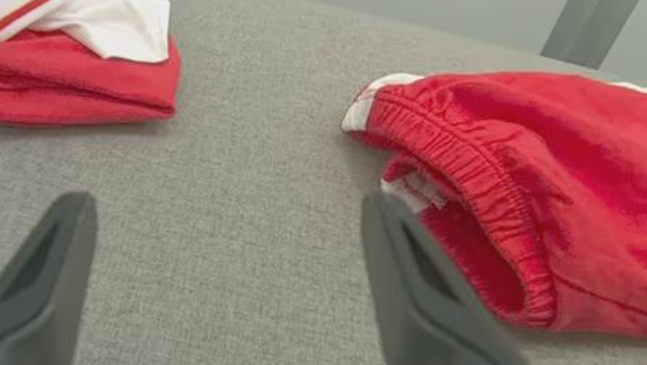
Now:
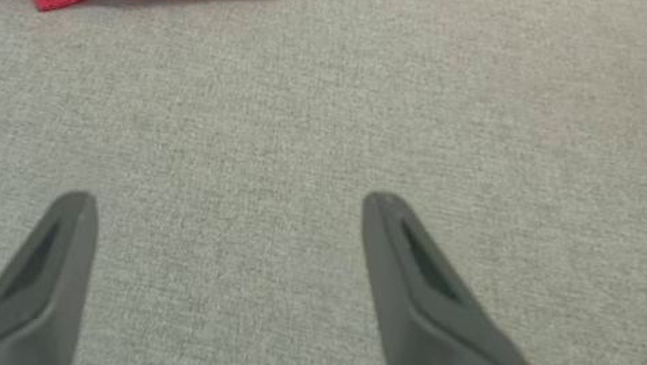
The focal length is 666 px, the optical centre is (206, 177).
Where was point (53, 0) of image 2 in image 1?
out of view
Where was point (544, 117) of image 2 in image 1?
hidden
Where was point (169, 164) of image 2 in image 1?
hidden
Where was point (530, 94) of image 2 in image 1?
hidden
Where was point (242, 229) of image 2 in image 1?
out of view
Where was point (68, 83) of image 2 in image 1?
out of view
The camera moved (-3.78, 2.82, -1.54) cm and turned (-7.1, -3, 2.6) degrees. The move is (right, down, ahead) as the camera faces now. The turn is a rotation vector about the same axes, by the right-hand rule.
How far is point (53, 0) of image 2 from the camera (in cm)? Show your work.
In image 1: out of view, so can't triangulate
Estimated depth ≈ 29.5 cm
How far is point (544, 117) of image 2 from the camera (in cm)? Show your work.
In image 1: hidden, so can't triangulate
Estimated depth ≈ 27.1 cm
